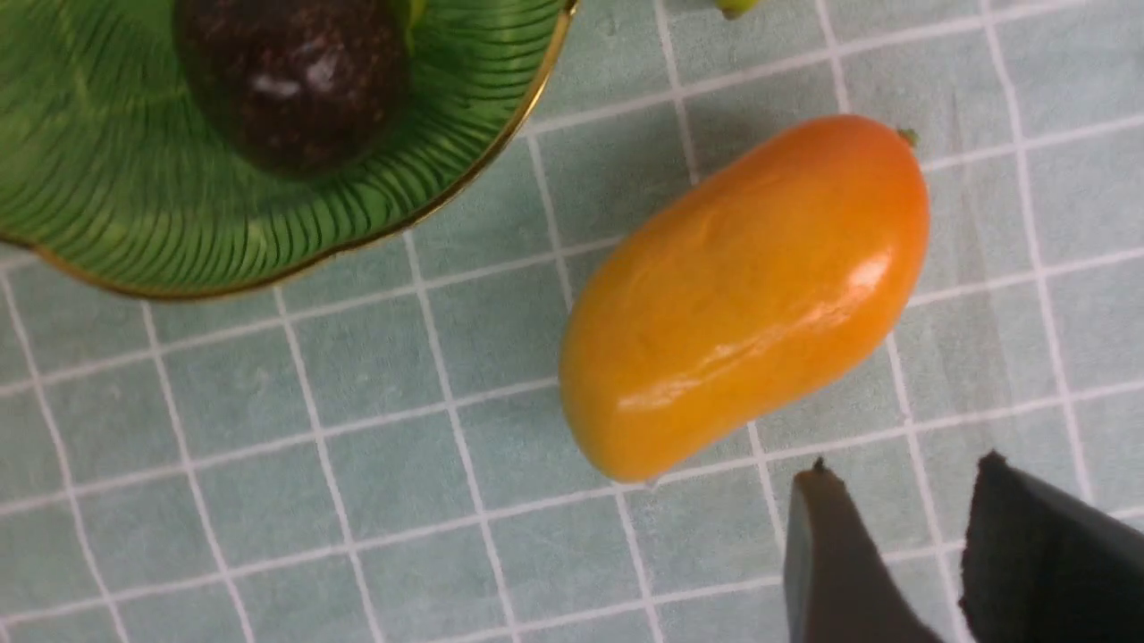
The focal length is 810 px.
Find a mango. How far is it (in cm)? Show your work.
Position in the image: (740, 302)
Edge pixels: (564, 411), (924, 182)
Apparent span = √((924 − 564)² + (411 − 182)²) = 427 px
True span ≈ 11.6 cm
Distance from the camera = focal length × true span / apparent span = 810 × 11.6 / 427 = 22.0 cm
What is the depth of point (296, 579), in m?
0.289
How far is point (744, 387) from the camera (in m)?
0.218
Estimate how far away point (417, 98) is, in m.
0.257
